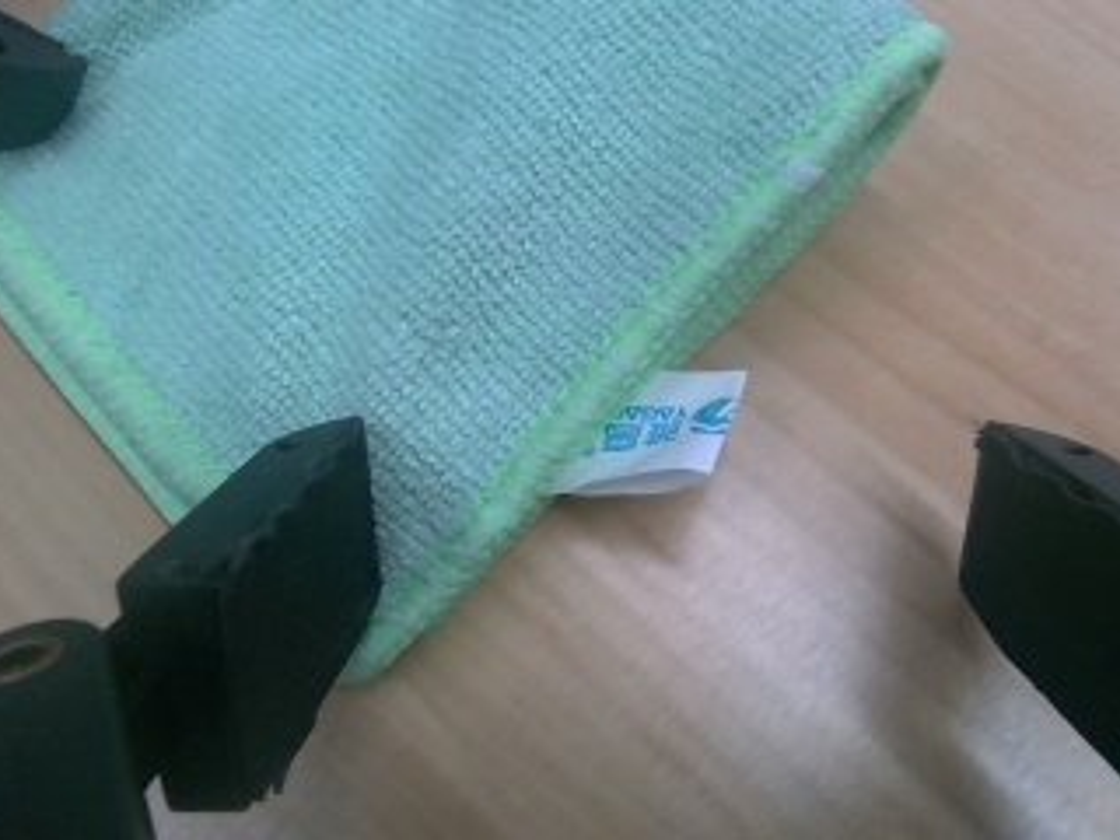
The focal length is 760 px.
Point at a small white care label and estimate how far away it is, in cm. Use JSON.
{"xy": [649, 456], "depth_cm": 9.0}
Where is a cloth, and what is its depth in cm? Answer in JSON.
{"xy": [407, 215], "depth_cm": 9.9}
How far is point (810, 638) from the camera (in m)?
0.10
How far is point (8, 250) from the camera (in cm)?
12.2
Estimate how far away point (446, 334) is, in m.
0.09
